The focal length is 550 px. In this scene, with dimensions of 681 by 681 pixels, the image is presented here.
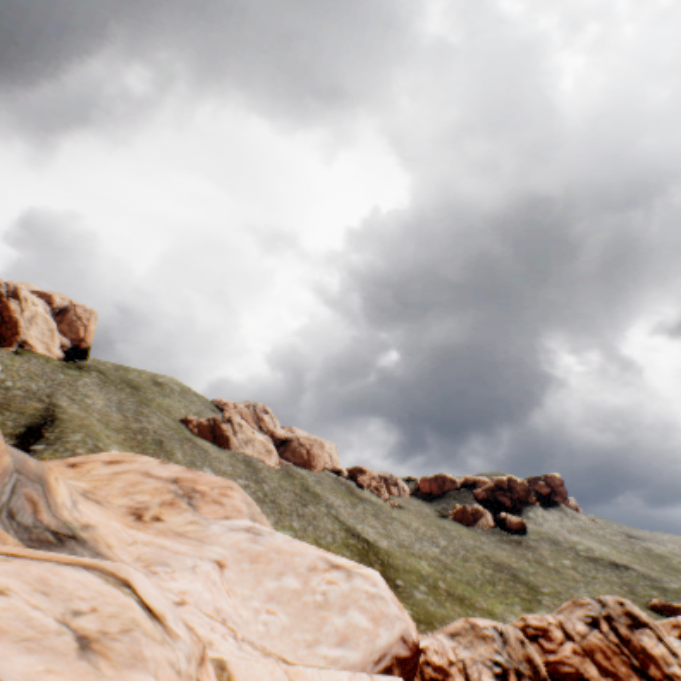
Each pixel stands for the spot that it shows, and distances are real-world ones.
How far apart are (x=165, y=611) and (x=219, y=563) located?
10138mm

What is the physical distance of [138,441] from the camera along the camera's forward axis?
7924cm

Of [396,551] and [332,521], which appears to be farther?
[332,521]

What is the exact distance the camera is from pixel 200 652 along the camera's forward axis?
9.24 m

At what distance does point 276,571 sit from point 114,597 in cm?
1225

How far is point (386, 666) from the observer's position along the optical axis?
56.5 feet

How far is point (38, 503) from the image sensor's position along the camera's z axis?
15612 mm

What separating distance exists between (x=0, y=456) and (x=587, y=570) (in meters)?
83.8

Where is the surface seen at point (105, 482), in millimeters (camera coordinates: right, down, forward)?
(-9510, 5784, 24232)

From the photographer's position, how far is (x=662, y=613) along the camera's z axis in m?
67.5

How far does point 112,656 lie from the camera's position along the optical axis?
6.80 m

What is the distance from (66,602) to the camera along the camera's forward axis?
7618 mm

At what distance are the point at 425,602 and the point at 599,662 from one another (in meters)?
18.1

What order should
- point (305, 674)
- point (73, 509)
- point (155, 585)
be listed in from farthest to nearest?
point (73, 509)
point (305, 674)
point (155, 585)

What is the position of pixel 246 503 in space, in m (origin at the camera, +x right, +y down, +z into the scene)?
(-4.03, 7.24, 25.88)

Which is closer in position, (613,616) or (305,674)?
(305,674)

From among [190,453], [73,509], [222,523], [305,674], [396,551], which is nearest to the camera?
[305,674]

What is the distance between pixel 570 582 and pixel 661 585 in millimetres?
14715

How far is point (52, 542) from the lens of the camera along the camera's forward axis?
14512 mm

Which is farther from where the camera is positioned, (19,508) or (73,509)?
(73,509)

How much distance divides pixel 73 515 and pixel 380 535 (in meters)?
62.8

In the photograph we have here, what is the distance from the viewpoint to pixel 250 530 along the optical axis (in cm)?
2262

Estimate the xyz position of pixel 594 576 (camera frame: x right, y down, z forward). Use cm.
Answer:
(3574, 3285, 7656)
